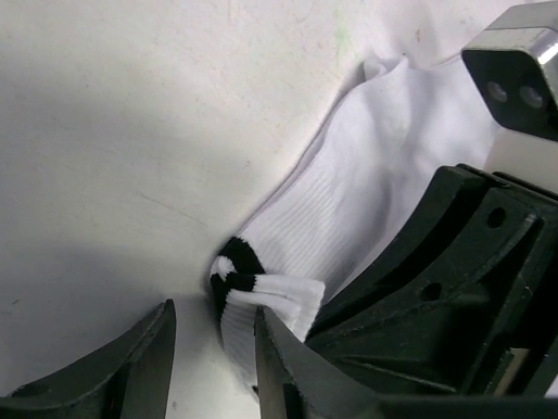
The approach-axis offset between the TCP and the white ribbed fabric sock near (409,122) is 11.6 cm.
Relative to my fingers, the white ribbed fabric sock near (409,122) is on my right.
